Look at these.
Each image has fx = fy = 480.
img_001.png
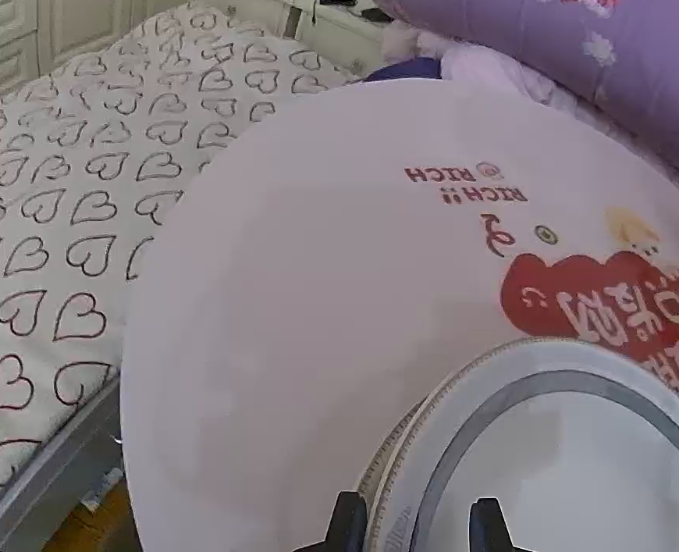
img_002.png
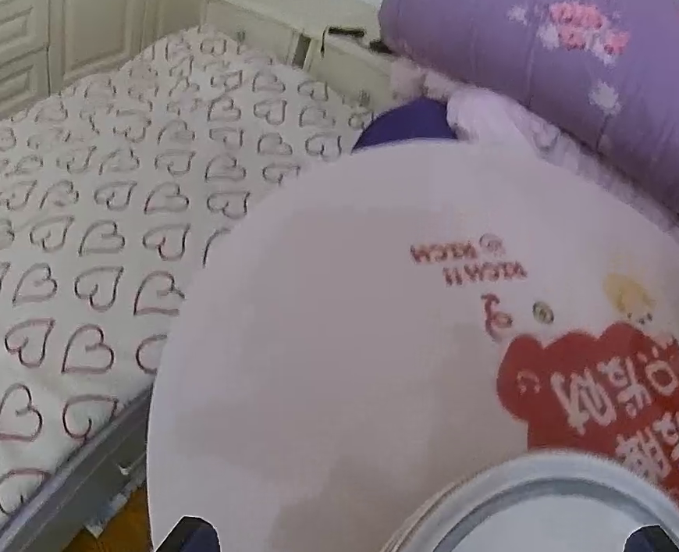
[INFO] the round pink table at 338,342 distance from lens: 257 millimetres.
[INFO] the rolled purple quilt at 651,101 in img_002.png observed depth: 542 millimetres.
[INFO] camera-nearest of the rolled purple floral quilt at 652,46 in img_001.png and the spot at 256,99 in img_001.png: The rolled purple floral quilt at 652,46 in img_001.png.
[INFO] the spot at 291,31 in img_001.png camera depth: 1301 millimetres.
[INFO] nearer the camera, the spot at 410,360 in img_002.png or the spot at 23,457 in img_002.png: The spot at 410,360 in img_002.png.
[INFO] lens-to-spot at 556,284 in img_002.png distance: 341 millimetres.
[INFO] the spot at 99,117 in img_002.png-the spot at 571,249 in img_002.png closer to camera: The spot at 571,249 in img_002.png.
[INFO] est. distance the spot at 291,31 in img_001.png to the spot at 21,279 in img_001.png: 980 millimetres.
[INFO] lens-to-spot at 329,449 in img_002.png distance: 221 millimetres.
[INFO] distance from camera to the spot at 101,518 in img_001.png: 758 millimetres.
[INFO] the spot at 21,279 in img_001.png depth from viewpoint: 692 millimetres.
